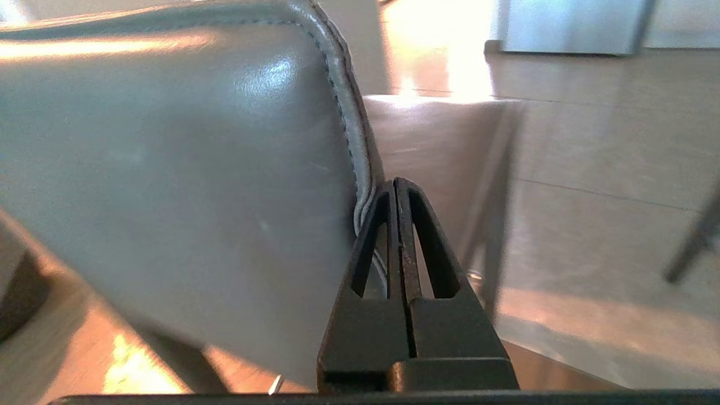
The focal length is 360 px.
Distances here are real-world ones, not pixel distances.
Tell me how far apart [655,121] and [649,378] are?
114.0 cm

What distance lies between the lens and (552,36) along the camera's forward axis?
6.133 ft

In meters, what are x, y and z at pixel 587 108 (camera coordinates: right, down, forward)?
(0.973, -0.416, 1.571)

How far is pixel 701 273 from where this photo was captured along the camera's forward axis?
0.896 metres

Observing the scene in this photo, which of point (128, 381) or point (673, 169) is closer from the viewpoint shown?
point (128, 381)

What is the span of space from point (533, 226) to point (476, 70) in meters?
1.276

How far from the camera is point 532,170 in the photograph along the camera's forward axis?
129.8cm

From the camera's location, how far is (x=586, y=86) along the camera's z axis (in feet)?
5.662

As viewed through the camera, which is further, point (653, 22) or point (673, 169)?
point (653, 22)

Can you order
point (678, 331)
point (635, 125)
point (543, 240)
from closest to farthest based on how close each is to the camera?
1. point (678, 331)
2. point (543, 240)
3. point (635, 125)

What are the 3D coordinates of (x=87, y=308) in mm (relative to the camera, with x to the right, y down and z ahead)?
(-844, 318, 1090)

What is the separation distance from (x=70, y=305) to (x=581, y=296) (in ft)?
4.808

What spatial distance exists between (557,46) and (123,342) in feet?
7.371

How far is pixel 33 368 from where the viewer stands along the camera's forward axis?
3.132ft

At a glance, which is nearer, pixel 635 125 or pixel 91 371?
pixel 91 371

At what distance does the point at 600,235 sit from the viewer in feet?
3.367

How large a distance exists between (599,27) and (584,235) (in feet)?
4.201

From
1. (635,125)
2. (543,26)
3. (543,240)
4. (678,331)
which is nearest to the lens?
(678,331)

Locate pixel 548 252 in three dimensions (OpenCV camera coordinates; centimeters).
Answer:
(51.2, 13.5, 100.5)

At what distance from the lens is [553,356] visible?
0.789m

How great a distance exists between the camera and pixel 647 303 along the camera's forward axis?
853 mm

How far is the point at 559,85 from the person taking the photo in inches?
69.89

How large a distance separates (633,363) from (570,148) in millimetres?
844
